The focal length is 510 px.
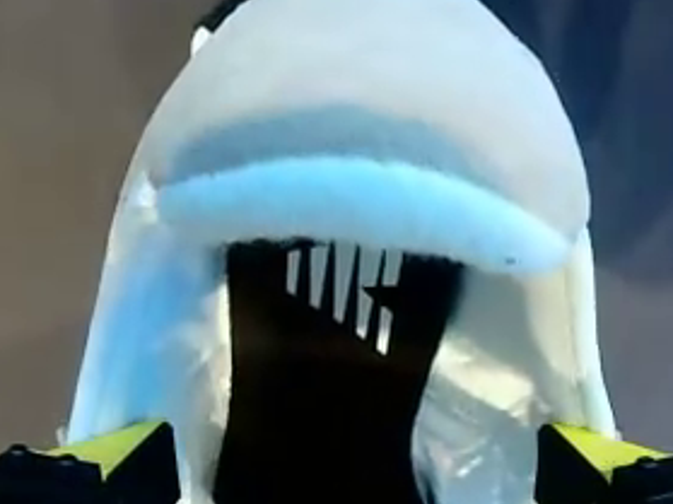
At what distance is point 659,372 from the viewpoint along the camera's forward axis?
7.81 inches

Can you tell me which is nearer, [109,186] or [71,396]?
[109,186]

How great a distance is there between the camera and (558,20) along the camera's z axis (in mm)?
139

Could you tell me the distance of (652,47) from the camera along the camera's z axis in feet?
0.46

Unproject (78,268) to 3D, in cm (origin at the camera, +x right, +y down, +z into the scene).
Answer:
(-9.5, 0.6, 17.0)

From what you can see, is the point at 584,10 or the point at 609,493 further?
the point at 584,10

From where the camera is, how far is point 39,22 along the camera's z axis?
0.14 meters

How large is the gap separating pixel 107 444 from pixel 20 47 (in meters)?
0.13

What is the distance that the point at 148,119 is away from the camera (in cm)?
15.0

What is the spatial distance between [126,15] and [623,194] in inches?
7.08

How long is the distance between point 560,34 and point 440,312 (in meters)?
0.10

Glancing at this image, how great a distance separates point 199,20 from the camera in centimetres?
13.8

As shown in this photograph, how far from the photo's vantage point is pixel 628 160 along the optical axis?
158 millimetres

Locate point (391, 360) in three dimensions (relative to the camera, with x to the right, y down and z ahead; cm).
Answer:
(1.5, 3.0, 13.6)

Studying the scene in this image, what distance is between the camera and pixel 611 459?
8.0cm

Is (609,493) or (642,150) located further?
(642,150)

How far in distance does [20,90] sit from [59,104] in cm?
1.7
